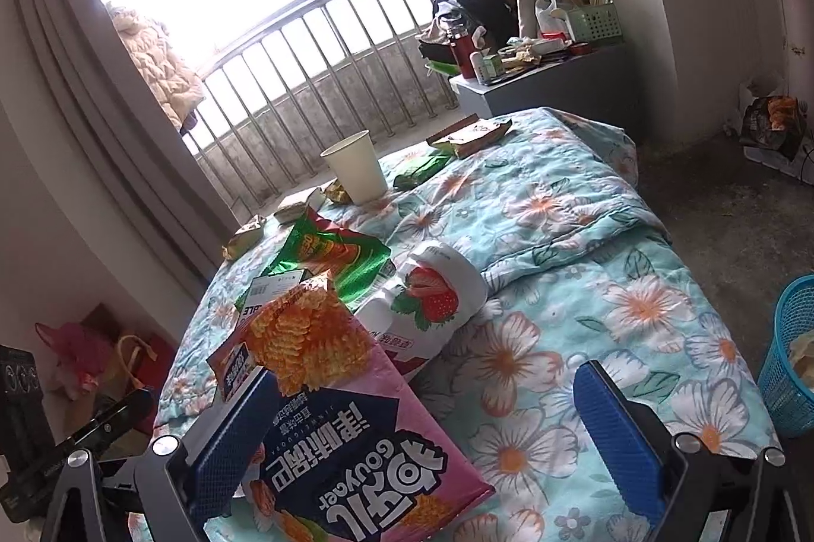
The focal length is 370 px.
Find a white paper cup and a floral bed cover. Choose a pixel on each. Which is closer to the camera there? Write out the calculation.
White paper cup: at (357, 167), depth ~ 45.0 cm
Floral bed cover: at (606, 303), depth ~ 22.9 cm
Depths: 22.9 < 45.0
Closer to the camera: floral bed cover
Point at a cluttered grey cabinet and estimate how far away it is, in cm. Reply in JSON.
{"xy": [547, 78], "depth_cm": 93.3}
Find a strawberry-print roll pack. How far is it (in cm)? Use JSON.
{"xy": [428, 297], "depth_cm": 23.2}
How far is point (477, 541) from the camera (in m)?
0.156
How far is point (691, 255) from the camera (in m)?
0.744
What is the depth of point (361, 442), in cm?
18.8
